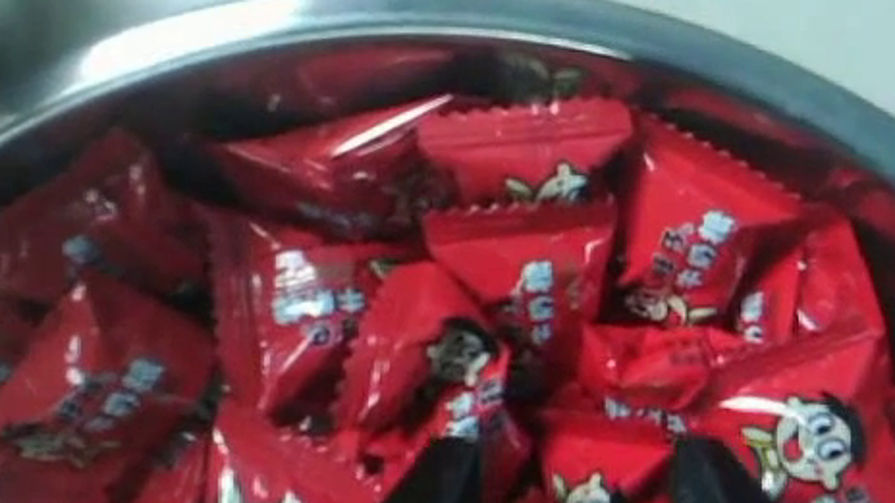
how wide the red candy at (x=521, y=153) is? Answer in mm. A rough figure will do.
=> 13 millimeters
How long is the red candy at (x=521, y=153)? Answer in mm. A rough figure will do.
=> 27 millimeters
